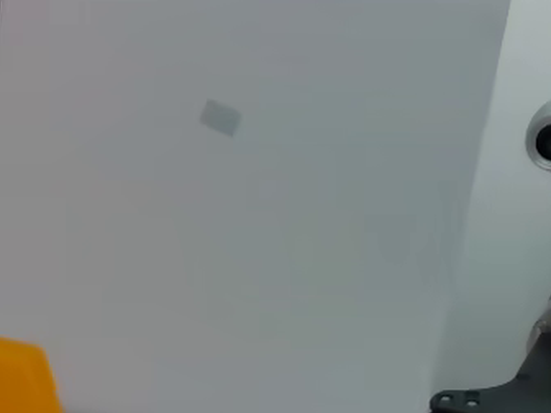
Between the point at (x=471, y=56) and the point at (x=496, y=154), the greater distance from the camera belongs to the point at (x=496, y=154).
The point at (x=15, y=289) lies at roughly 0.819 meters from the camera.
The 3D distance between the point at (x=115, y=131) and the point at (x=197, y=322) comes to 0.167 meters.
The camera sees the point at (x=435, y=343) at a depth of 0.765 meters.
